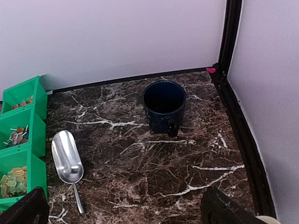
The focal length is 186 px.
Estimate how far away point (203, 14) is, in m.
0.402
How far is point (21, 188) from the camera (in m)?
0.369
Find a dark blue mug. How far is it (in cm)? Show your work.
Position in the image: (164, 102)
Edges: (158, 133), (166, 80)
Size in the image = sqrt((166 - 158)^2 + (133 - 80)^2) = 54 px
Actual size ≈ 11.7 cm
Depth = focal length * actual size / size in the image = 186 * 11.7 / 54 = 40.3 cm
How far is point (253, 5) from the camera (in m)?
0.302
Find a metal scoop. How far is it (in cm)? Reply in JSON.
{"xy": [66, 157], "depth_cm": 37.6}
